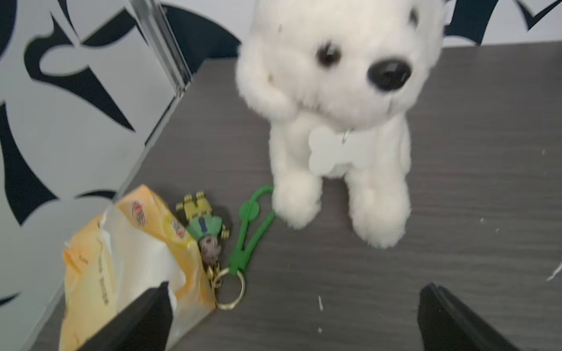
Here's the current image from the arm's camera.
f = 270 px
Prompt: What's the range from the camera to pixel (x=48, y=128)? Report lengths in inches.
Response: 13

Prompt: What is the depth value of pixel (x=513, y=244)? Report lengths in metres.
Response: 0.23

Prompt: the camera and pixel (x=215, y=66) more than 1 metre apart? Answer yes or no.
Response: No

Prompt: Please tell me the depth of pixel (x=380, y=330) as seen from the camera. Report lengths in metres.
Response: 0.21

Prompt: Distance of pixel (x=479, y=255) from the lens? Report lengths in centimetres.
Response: 23

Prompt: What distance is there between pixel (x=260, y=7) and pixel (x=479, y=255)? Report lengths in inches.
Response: 10

